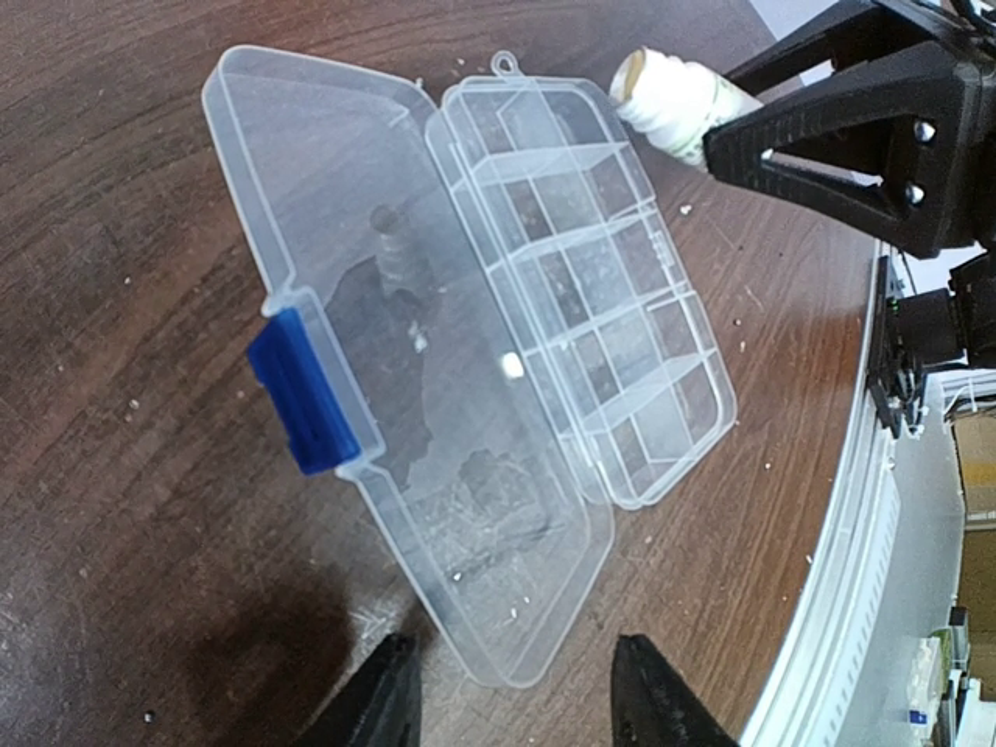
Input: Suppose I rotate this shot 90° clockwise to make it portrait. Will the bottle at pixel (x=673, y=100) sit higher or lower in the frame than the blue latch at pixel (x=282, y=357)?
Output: Lower.
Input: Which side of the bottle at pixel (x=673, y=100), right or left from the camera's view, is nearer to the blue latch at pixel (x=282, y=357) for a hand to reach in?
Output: Left.
